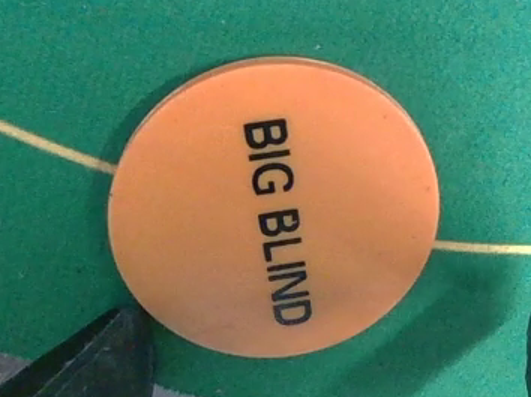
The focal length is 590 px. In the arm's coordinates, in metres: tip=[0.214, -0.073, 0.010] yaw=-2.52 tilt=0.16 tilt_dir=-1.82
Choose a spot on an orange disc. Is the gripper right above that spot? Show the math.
Orange disc: pixel (275, 195)
Going straight down, the gripper lands at: (338, 333)
Error right in the image: about -0.010 m
Error up in the image: about 0.026 m
Image right, in the arm's axes = (cos(yaw), sin(yaw)) = (cos(-2.52), sin(-2.52)) = (-0.813, -0.582)
Image up, in the arm's axes = (-sin(yaw), cos(yaw)) = (0.582, -0.813)
Move = error right * image right + error up * image up = -0.010 * (-0.813, -0.582) + 0.026 * (0.582, -0.813) = (0.023, -0.015) m
Target = tip + move = (0.214, -0.073) + (0.023, -0.015) = (0.237, -0.088) m
Distance to move = sqrt(0.023^2 + (-0.015)^2) = 0.027 m
Lined up (within 0.02 m)? 0.027 >= 0.02, so no
